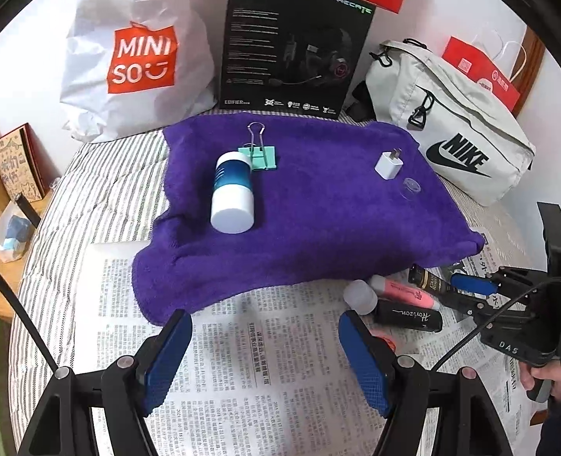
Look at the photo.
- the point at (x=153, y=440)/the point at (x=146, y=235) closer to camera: The point at (x=153, y=440)
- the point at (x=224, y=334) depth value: 16 centimetres
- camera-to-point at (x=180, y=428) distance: 11 centimetres
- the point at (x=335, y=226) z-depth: 24 centimetres
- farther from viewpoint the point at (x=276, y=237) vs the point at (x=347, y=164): The point at (x=347, y=164)
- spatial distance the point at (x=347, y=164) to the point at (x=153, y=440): 36 centimetres
